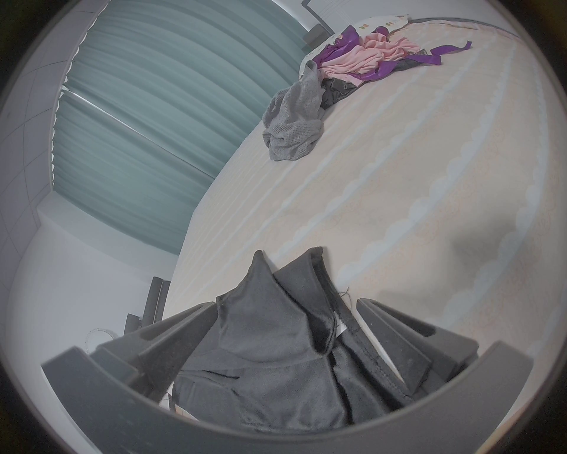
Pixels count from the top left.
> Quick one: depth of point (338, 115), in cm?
26.0 centimeters
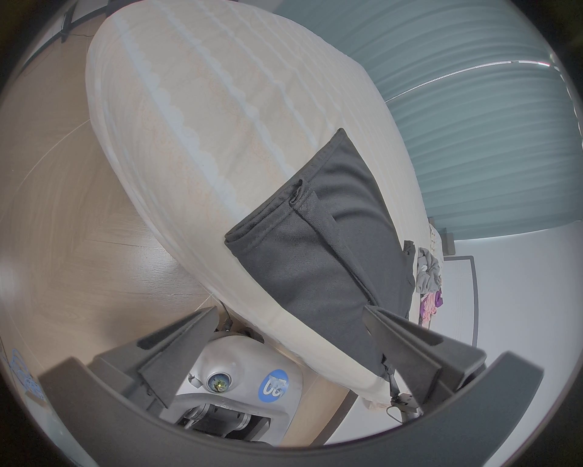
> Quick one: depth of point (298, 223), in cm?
16.3 centimeters
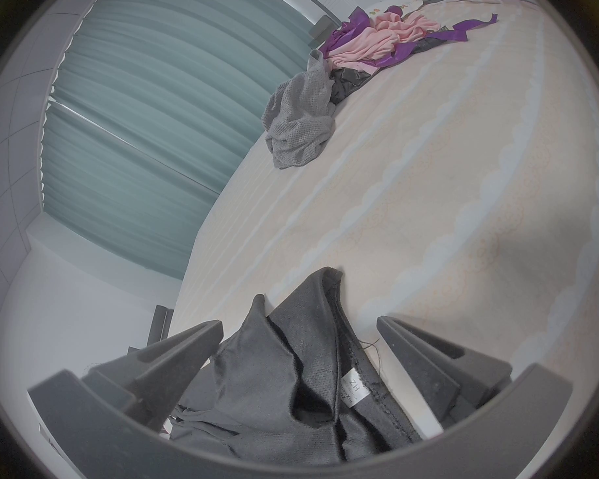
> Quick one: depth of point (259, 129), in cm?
122.5 centimeters
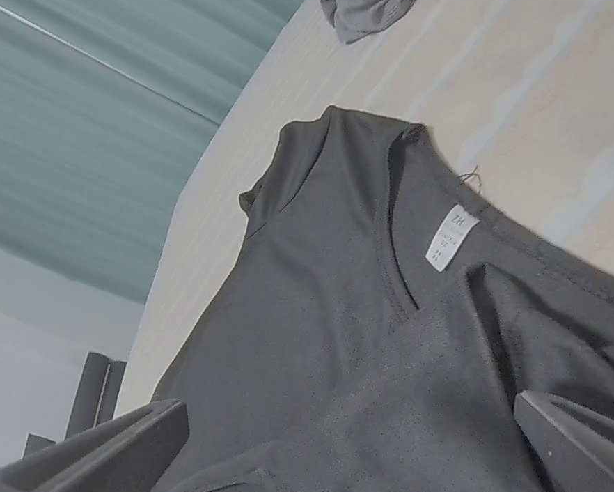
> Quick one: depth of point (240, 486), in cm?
24.0 centimeters
